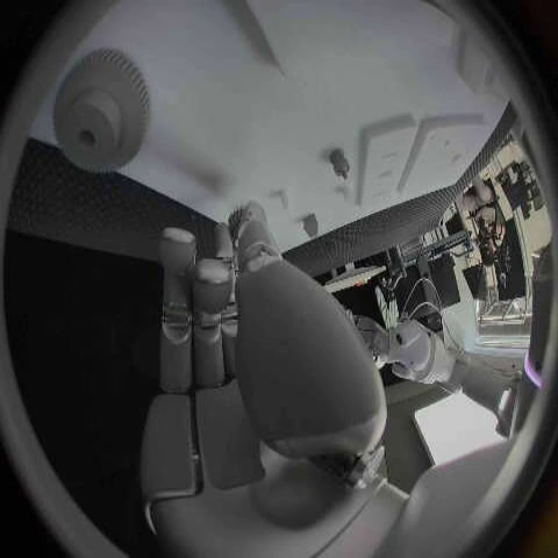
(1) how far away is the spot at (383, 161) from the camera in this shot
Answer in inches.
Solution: It's roughly 4.5in from the lens.
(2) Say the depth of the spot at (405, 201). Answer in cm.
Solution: 21.0cm, roughly.
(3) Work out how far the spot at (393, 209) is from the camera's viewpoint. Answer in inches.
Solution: That's 9.2in.
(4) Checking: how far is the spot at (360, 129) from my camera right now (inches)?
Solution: That's 3.6in.
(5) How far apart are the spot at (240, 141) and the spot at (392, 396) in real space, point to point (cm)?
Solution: Looks like 311.3cm.
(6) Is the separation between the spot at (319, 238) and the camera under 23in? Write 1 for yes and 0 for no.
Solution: 1
